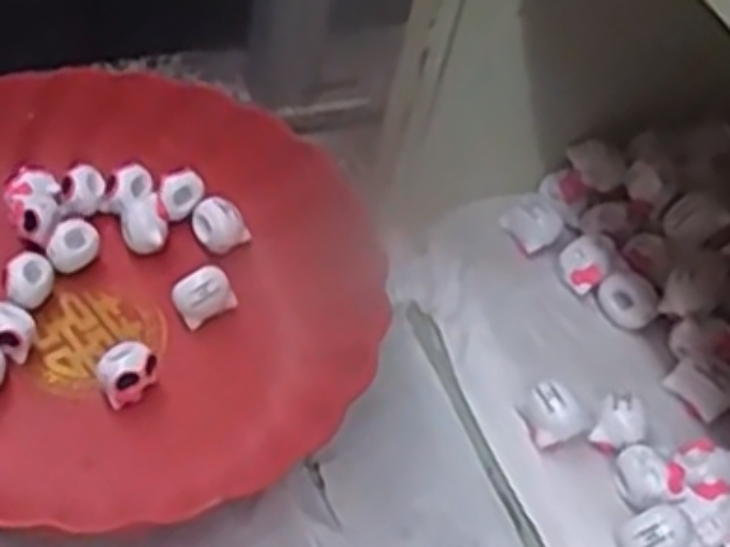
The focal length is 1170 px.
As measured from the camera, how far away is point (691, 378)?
517mm

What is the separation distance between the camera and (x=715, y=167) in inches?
22.59

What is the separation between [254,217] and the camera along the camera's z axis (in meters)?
0.560

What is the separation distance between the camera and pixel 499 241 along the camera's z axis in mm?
551

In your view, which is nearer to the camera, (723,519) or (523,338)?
(723,519)

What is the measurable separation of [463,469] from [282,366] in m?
0.086

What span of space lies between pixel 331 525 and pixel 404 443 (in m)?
0.052

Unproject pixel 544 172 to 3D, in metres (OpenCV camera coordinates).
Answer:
(0.078, -0.044, 0.566)

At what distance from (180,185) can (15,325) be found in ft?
0.370

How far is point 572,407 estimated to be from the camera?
484mm

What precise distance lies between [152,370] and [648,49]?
0.249m

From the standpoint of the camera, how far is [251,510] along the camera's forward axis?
454 millimetres

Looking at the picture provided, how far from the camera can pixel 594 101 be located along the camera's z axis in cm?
54.9

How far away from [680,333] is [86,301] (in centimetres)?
25.6

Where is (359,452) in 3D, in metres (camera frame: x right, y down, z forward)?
(-0.003, 0.075, 0.491)

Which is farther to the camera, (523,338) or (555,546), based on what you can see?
(523,338)

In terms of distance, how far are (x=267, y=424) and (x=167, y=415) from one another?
0.144 feet

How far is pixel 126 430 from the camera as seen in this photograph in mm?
479

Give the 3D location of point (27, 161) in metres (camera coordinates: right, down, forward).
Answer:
(-0.162, -0.055, 0.553)

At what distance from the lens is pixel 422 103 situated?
1.683 ft
